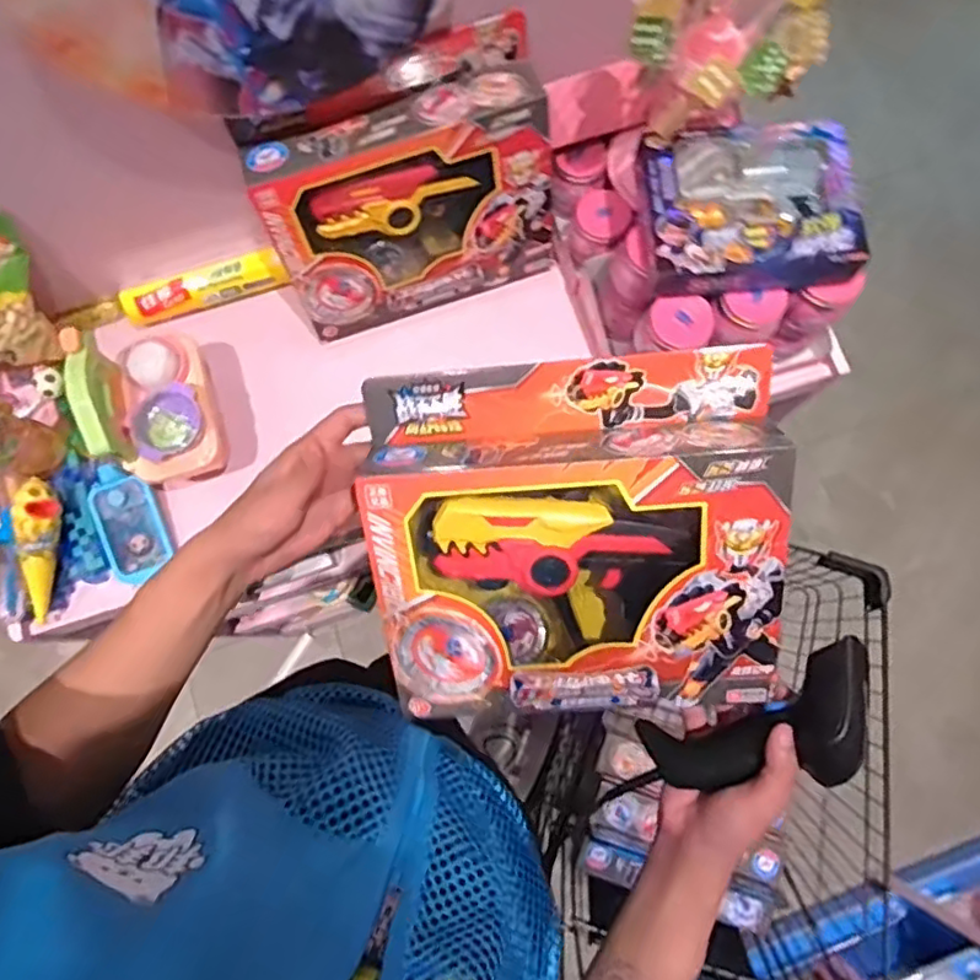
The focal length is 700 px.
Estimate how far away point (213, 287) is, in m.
0.75
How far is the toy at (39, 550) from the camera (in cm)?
69.4
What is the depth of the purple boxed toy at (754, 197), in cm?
61.1
